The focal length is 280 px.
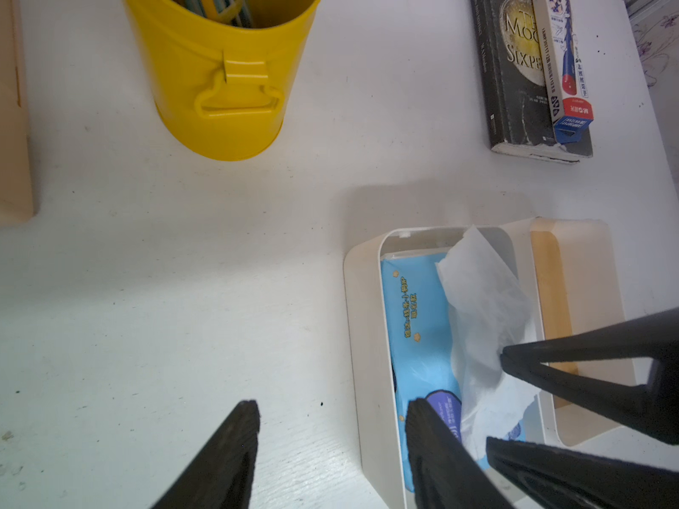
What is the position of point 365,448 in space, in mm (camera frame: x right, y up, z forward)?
(19, -133, 211)

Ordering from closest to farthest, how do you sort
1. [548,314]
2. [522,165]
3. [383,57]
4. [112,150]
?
[112,150]
[383,57]
[548,314]
[522,165]

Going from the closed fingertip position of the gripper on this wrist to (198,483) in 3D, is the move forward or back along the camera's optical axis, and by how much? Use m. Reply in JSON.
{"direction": "back", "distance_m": 0.034}

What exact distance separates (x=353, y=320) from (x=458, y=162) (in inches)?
7.64

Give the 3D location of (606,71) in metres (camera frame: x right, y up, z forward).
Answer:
(0.404, 0.261, 0.437)

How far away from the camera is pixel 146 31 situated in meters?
0.118

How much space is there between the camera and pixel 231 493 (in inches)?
3.01

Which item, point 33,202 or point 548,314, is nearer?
point 33,202

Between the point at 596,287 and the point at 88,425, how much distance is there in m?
0.437

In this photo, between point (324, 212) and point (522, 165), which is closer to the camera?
point (324, 212)

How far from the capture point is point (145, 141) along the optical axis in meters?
0.192

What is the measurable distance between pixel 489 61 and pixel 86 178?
386 mm

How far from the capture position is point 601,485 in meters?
0.101

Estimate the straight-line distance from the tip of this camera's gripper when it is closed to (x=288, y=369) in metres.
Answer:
0.121

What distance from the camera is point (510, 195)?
1.048 feet

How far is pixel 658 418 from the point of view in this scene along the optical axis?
0.406ft

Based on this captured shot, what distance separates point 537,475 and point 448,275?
0.099 meters

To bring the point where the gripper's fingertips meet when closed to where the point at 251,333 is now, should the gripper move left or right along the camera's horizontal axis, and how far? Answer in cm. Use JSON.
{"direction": "left", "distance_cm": 6.1}

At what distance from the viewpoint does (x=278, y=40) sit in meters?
0.119

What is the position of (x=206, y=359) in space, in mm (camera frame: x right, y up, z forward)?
(-89, -66, 189)

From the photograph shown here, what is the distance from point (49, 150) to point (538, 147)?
1.404ft

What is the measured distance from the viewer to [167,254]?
0.188 meters

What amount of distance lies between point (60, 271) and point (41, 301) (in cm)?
1.8

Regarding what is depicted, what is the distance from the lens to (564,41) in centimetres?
33.5

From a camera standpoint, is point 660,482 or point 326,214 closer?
point 660,482

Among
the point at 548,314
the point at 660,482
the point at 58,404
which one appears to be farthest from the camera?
the point at 548,314

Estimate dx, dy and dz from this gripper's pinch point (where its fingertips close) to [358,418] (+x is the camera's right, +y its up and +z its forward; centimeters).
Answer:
(1.6, -6.8, 12.5)
